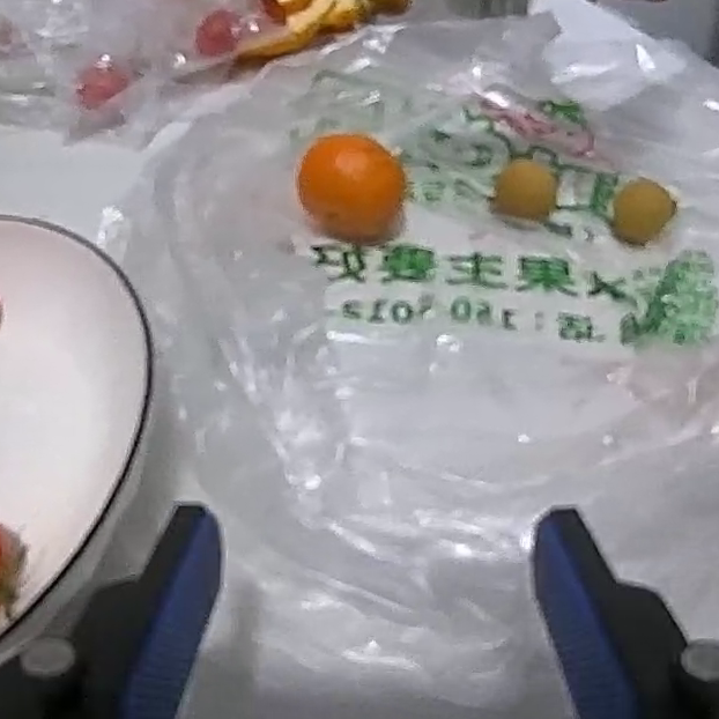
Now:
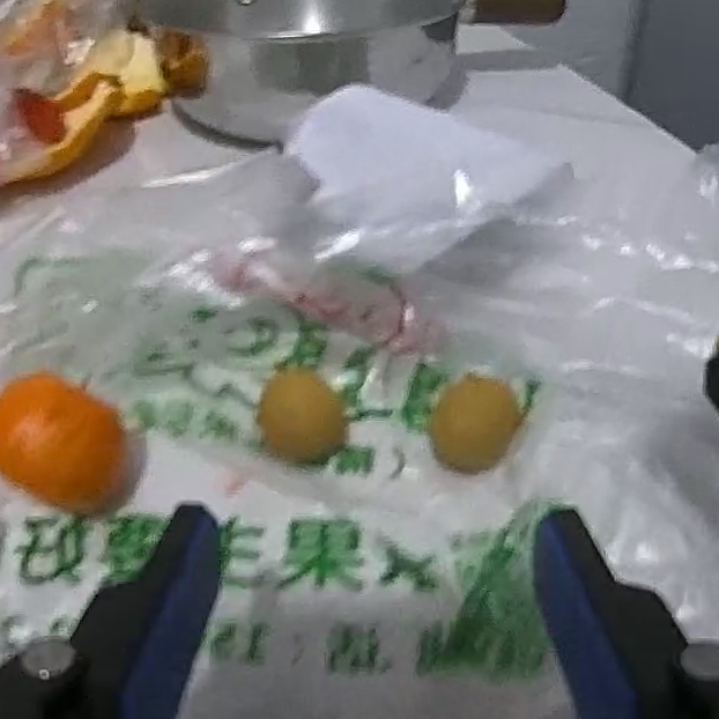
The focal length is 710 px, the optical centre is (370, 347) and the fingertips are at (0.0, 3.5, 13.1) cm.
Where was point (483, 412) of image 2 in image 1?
[652, 196]
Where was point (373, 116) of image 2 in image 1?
[577, 8]
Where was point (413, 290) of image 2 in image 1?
[599, 124]
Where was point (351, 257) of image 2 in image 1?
[564, 90]
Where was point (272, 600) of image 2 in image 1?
[514, 297]
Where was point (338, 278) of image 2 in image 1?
[550, 106]
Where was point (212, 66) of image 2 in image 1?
out of view
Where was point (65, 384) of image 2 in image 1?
[371, 139]
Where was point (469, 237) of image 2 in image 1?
[637, 92]
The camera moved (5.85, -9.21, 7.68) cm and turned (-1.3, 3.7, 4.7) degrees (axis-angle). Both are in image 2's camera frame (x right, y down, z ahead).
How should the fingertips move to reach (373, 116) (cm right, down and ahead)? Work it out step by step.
Same point in image 1: (577, 8)
Lens distortion: too large to triangulate
Depth ≈ 19.4 cm
Right of the camera ≈ 0.1 cm
Down from the camera ≈ -6.6 cm
Offset = (right, down, depth) − fingertips = (0.1, -6.6, 19.4) − (0.0, 3.5, 13.1) = (0.1, -10.1, 6.3) cm
If I closed now, would that point be between the fingertips? no
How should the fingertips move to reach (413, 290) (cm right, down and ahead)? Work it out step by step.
Same point in image 1: (599, 124)
Lens distortion: too large to triangulate
Depth ≈ 21.2 cm
Right of the camera = (x − centre x) × depth / focal length = (413 − 370) × 21.2 / 710 = 1.3 cm
Down from the camera = (y − centre y) × depth / focal length = (290 − 347) × 21.2 / 710 = -1.7 cm
Offset = (right, down, depth) − fingertips = (1.3, -1.7, 21.2) − (0.0, 3.5, 13.1) = (1.3, -5.2, 8.1) cm
If I closed now, would that point be between the fingertips? no
